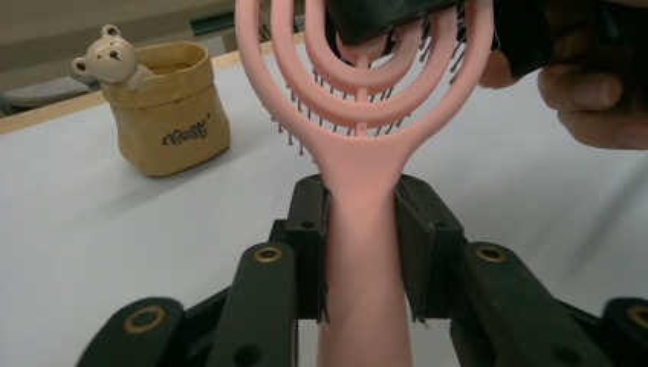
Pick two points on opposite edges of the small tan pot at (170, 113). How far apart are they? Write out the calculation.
True size: about 9.9 cm
Opposite edges: (148, 48), (183, 168)
Size in pixels = sqrt((183 - 148)^2 + (168 - 48)^2) = 125 px
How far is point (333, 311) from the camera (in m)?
0.083
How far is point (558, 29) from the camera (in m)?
0.137
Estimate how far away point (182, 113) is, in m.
0.231
